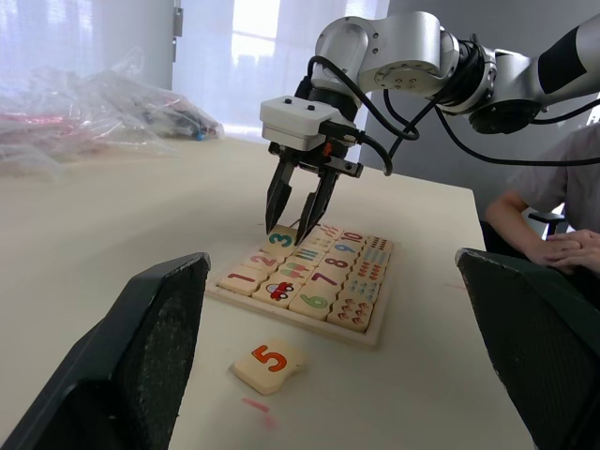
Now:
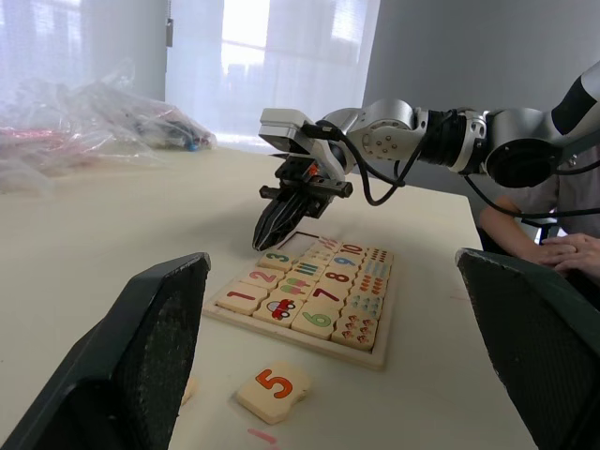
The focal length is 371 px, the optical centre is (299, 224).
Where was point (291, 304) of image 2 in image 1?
[289, 286]
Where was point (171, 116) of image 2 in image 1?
[179, 106]
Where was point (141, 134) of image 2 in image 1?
[149, 123]
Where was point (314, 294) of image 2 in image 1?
[313, 278]
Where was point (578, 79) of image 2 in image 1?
moved
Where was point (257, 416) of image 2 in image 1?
[251, 387]
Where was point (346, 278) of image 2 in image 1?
[345, 264]
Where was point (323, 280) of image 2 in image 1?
[323, 265]
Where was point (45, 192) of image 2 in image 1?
[55, 177]
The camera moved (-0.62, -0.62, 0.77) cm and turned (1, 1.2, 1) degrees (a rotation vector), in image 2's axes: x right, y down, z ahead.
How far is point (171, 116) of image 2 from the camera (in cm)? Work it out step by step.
Same point in image 1: (179, 106)
Lens distortion: small
Corrected for the turn = (179, 106) rotated by (-1, -1.2, -1) degrees = (169, 114)
Parallax in x = 169 - 171 = -2 px, too small to triangulate
Estimated depth ≈ 81.4 cm
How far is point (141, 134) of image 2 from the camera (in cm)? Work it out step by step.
Same point in image 1: (149, 123)
Lens distortion: small
Corrected for the turn = (149, 123) rotated by (-1, -1.2, -1) degrees = (139, 132)
Parallax in x = 139 - 141 = -2 px, too small to triangulate
Estimated depth ≈ 75.2 cm
